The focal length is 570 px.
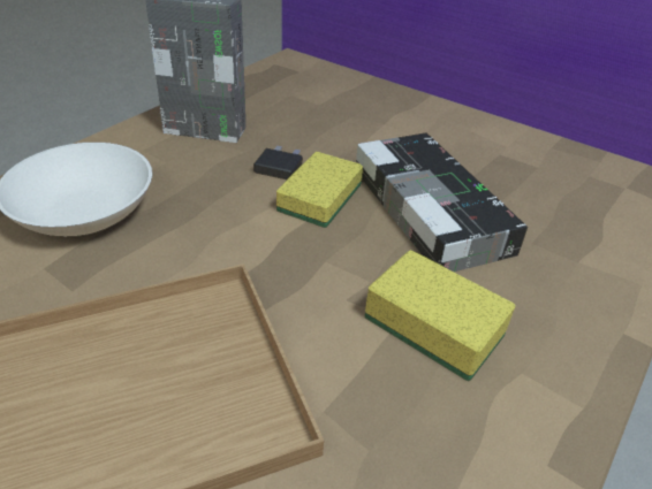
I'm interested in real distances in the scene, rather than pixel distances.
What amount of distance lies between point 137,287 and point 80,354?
79 millimetres

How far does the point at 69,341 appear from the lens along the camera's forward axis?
426mm

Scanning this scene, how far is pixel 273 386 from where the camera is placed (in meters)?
0.407

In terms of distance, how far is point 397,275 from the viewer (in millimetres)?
453

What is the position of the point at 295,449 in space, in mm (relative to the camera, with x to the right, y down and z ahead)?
(-19, 125, 356)

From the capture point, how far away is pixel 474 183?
55.9 centimetres

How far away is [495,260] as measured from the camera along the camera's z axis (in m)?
0.525

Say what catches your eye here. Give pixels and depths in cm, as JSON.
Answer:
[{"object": "tray", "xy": [86, 421], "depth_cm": 37.6}, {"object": "box", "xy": [198, 62], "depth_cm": 60.7}, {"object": "sponge", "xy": [439, 313], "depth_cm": 42.5}]

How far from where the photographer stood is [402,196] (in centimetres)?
53.7

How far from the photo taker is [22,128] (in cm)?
209.7

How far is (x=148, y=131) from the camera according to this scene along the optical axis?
0.675 meters

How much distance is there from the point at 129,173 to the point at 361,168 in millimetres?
237

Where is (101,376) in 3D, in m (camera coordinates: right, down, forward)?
(-0.159, 0.094, 0.404)

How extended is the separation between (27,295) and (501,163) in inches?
19.83
